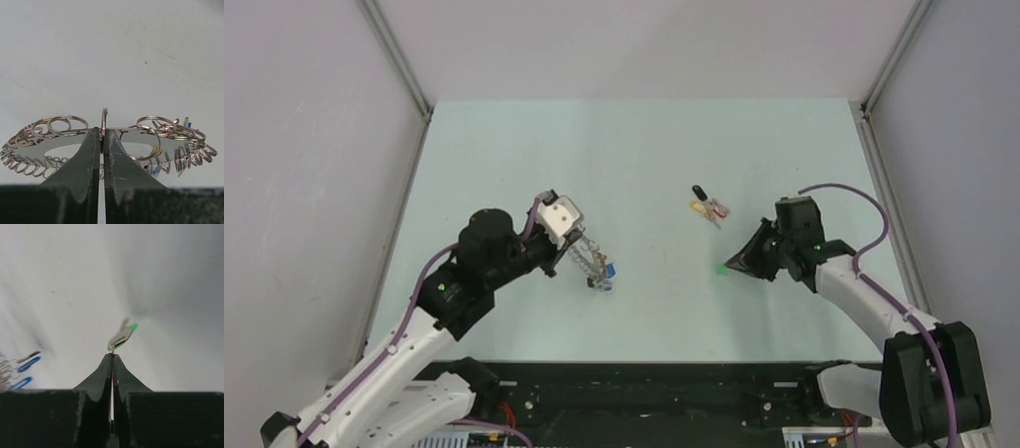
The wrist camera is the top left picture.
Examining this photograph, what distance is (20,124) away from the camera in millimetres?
405

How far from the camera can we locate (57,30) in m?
0.45

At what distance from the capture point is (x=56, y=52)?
43.5 centimetres

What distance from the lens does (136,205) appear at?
0.118 ft

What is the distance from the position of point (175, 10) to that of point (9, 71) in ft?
0.89

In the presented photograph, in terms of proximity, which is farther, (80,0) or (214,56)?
(80,0)

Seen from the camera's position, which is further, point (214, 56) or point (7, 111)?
point (7, 111)

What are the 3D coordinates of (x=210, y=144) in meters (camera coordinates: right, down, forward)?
(0.119, 0.040, 0.349)

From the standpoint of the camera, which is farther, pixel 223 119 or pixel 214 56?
pixel 214 56

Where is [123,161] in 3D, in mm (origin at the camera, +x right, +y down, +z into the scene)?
(4, 17, 101)

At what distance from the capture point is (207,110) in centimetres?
36.3

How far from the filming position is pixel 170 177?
34.5 cm

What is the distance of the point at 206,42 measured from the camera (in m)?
0.39

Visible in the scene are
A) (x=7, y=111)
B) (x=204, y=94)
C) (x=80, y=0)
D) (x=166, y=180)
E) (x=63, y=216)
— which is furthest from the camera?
(x=80, y=0)

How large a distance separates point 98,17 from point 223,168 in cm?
28.4

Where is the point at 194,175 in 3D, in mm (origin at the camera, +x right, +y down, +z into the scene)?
(97, 75, 341)

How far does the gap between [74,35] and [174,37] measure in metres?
0.15

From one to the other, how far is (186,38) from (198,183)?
0.20m

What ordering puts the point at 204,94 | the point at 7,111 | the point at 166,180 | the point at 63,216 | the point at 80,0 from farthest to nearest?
the point at 80,0 → the point at 7,111 → the point at 204,94 → the point at 166,180 → the point at 63,216

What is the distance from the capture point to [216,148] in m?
0.35

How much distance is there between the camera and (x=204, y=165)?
343mm

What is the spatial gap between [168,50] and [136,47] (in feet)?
0.15
